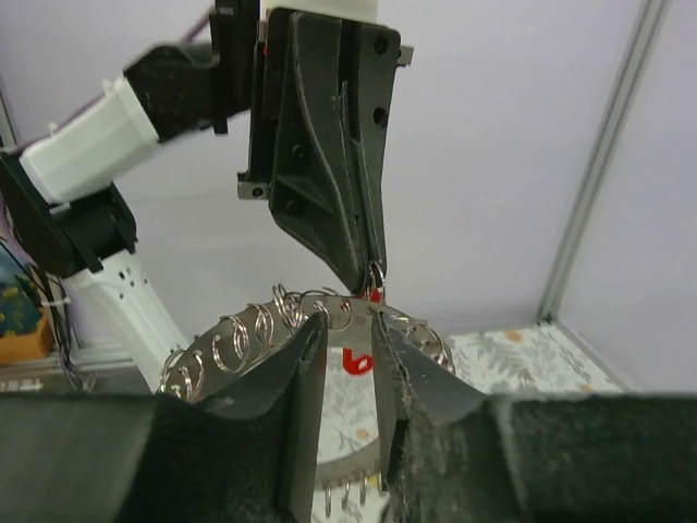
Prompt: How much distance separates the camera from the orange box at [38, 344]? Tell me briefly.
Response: Close to 738 millimetres.

